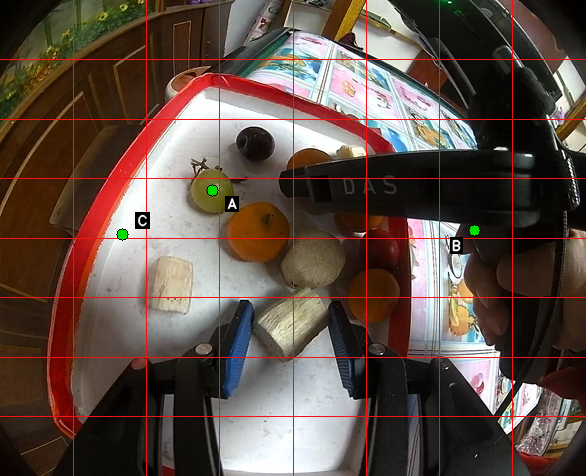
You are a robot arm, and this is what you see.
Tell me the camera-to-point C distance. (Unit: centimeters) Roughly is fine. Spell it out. twelve centimetres
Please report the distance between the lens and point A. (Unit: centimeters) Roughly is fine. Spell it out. twelve centimetres
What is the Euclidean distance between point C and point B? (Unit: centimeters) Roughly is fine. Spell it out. nineteen centimetres
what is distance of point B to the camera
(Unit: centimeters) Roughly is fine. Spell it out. seven centimetres
